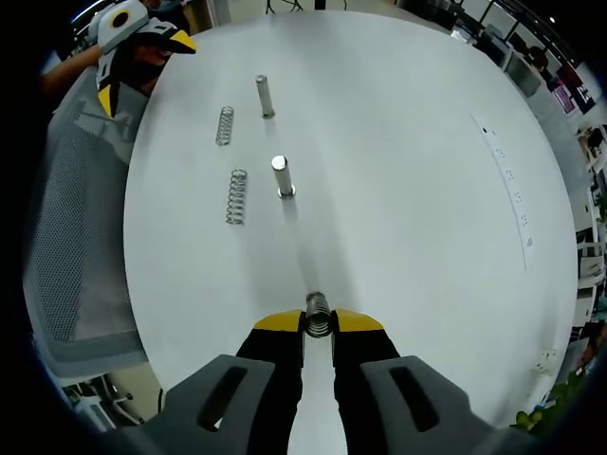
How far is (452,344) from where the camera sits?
0.158 m

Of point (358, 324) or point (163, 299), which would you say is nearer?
point (358, 324)

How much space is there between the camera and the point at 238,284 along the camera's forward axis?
169 mm

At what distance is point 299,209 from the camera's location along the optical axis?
18.6cm

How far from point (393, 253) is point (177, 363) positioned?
260 mm

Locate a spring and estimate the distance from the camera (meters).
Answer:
(320, 316), 0.112 meters

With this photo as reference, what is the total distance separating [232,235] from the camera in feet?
0.585

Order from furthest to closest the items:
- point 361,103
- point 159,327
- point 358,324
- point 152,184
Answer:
point 361,103 → point 152,184 → point 159,327 → point 358,324

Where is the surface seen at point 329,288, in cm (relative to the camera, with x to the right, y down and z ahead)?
(1.6, 5.6, 17.1)

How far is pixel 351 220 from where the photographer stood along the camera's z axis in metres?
0.185

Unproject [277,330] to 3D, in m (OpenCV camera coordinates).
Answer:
(-0.016, 0.050, 0.085)

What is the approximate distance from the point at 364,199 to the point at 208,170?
0.167 meters

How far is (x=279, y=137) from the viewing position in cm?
20.3

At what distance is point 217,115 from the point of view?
210mm

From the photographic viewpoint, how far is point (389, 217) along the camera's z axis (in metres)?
0.187

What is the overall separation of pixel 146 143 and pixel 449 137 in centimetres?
43.6

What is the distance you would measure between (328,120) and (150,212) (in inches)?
9.28
